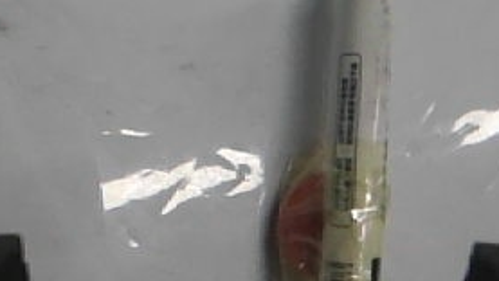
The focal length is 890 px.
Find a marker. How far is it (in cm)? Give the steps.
Location: (361, 65)
Opposite edges: (324, 224), (384, 227)
Apparent size = √((384 - 324)² + (227 - 224)²) = 60 px
True size ≈ 1.5 cm
Distance = focal length × true size / apparent size = 890 × 1.5 / 60 = 22.2 cm
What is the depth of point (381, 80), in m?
0.232
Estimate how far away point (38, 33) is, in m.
0.218
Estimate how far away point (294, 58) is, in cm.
24.4
